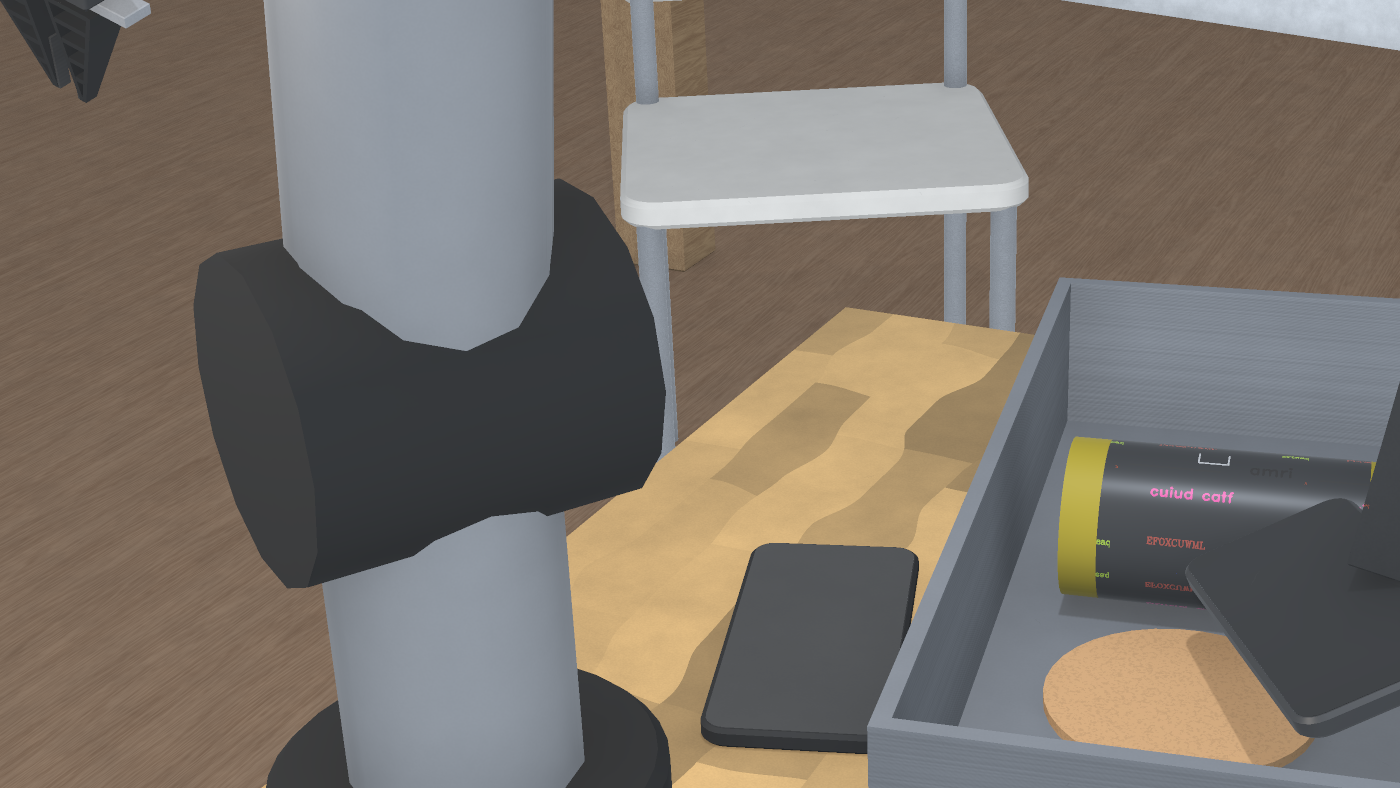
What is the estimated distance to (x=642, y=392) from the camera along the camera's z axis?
0.63 m

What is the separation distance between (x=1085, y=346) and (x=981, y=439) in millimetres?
67

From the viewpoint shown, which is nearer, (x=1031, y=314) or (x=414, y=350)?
(x=414, y=350)

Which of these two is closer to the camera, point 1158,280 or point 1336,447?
point 1336,447

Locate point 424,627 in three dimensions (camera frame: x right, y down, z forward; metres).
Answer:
(-0.086, 0.073, 0.645)

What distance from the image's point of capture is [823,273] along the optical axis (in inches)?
129.16

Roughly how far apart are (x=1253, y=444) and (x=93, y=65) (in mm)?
571

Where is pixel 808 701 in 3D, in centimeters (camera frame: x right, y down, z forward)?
(4.1, 11.6, 78.3)

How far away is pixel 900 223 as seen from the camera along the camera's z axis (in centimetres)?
348.1

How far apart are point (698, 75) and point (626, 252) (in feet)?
8.71

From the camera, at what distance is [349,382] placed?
1.934ft

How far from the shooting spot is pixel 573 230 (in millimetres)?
637

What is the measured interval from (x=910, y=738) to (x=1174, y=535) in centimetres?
21.1

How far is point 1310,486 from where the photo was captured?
31.54 inches

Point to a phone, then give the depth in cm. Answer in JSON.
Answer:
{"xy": [1308, 617], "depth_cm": 71.8}

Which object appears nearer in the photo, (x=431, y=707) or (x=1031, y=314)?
(x=431, y=707)

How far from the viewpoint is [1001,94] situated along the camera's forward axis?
416.4cm

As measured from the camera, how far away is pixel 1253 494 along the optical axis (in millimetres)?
804
